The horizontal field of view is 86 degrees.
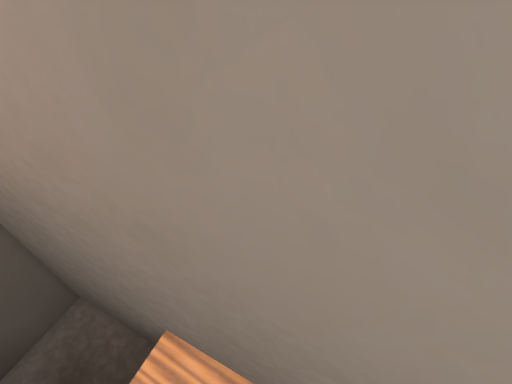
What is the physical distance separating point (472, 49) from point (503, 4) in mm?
18

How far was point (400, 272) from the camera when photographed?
0.257 m

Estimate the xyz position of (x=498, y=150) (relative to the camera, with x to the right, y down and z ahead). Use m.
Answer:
(0.135, -0.023, 0.154)

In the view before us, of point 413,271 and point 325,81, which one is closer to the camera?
point 325,81

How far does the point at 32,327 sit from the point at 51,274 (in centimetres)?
35.8

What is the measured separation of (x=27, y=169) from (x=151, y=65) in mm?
521

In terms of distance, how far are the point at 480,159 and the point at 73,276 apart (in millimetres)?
1686

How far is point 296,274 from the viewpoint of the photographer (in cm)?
34.9

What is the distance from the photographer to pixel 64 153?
17.00 inches

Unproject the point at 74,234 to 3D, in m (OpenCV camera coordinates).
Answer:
(-0.505, 0.118, 0.769)

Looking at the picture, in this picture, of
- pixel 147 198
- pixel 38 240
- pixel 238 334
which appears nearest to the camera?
pixel 147 198

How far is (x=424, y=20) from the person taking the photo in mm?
132

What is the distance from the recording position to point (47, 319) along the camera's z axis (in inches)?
71.39

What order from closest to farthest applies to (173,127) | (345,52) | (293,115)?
(345,52) → (293,115) → (173,127)

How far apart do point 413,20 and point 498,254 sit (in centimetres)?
17.2

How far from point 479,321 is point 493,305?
0.031 m

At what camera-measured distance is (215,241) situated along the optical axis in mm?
392

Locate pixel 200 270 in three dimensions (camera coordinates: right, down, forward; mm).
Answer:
(-100, 141, 498)

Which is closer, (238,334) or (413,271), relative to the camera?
(413,271)

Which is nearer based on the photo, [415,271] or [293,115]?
[293,115]

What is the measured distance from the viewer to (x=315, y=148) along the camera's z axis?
209 millimetres

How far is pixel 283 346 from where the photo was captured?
56.9 cm

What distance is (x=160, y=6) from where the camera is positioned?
0.191 m
